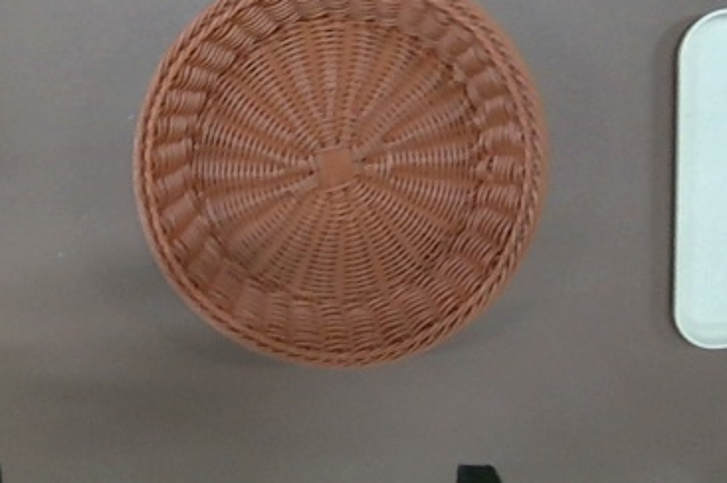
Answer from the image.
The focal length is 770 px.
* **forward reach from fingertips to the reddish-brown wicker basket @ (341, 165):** 42.9 cm.
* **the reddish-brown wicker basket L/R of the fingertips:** Right.
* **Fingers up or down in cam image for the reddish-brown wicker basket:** Up.
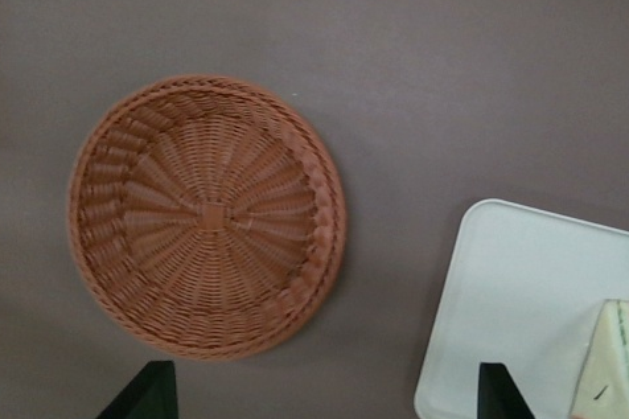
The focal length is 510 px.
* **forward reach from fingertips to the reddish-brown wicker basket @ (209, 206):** 39.9 cm.
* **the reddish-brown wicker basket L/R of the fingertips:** Left.
